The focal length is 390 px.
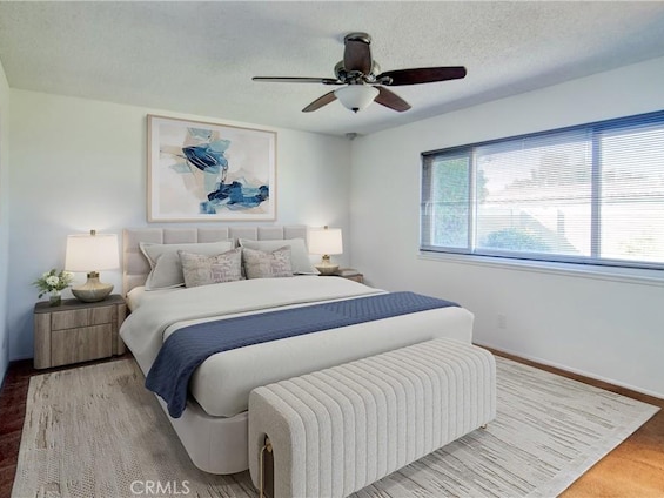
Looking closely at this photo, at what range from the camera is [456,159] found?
4.30 metres

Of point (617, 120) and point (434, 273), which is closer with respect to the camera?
point (617, 120)

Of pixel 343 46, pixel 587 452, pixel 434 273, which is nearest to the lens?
pixel 587 452

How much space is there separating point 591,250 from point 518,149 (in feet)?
3.69

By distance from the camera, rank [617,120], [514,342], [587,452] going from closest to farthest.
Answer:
1. [587,452]
2. [617,120]
3. [514,342]

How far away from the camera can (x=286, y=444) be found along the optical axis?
5.08 ft

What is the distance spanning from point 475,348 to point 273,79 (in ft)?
6.69

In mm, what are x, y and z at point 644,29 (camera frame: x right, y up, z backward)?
(1907, 1340, -2464)

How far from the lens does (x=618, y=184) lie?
10.2 ft

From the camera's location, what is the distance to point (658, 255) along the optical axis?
294 centimetres

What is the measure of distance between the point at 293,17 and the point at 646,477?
3052 millimetres

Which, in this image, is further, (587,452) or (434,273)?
(434,273)

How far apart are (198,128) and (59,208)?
1.56 metres

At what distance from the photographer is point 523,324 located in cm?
366

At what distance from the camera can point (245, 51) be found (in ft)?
8.64

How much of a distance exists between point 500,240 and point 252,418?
3.11 meters

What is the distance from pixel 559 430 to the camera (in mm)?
2417

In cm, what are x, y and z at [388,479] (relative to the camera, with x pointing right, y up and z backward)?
(28, -115, -196)

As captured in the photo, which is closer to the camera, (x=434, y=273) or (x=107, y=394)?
(x=107, y=394)

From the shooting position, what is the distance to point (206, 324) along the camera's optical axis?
2338 millimetres

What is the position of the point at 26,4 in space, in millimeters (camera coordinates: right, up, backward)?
(-1654, 1325, -2070)

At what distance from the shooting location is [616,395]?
2.91 m

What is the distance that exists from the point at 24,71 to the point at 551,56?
391 cm
